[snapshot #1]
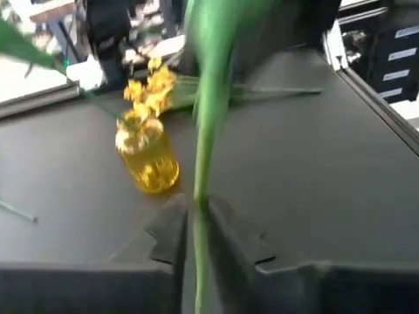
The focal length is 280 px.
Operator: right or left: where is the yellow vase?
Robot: left
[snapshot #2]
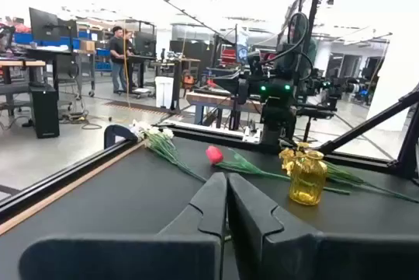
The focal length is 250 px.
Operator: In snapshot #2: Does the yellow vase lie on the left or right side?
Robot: right
